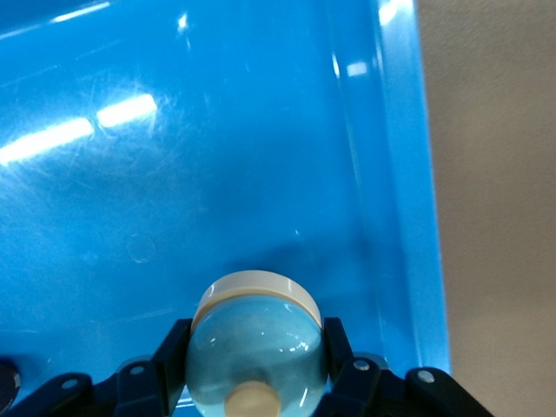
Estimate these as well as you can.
Please compute the straight-line distance between the point at column 288, row 294 and the bright blue shallow plastic tray @ column 400, row 174. (Unit: cm) Around 6.5 centimeters.
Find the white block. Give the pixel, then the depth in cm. The camera can't see the white block from here.
